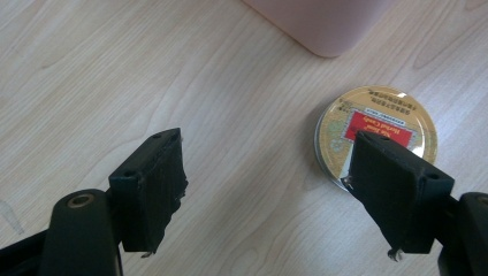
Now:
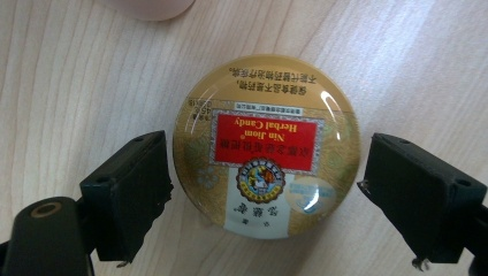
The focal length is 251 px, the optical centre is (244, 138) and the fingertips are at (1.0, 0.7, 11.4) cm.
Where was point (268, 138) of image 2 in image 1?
[380, 133]
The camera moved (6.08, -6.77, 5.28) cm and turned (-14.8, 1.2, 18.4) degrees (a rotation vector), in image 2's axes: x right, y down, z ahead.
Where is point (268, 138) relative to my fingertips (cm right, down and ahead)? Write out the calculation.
In image 1: (380, 133)
Lens distortion: small
With the camera's turn undone = (380, 133) rotated by (14.8, -1.2, -18.4) degrees = (362, 23)
Shift in y = 23 - 138 = -115 px
Pixels from centre = 23 - 138 = -115 px
Depth = (focal length * move down - pixels from centre * move ahead) / shift = (251 * (-6.77) - (-115) * 5.28) / (-115) = (-1699.27 - (-607.2)) / (-115) = -1092.07 / (-115) = 9.5 cm
Right of the camera = (x - centre x) * depth / focal length = (268 - 244) * 9.5 / 251 = 0.9 cm
Down from the camera = (y - centre y) * depth / focal length = (138 - 138) * 9.5 / 251 = 0.0 cm
Offset = (right, down, depth) - fingertips = (0.9, 0.0, 9.5) - (1.0, 0.7, 11.4) = (-0.1, -0.7, -1.9) cm
Between the fingers? maybe
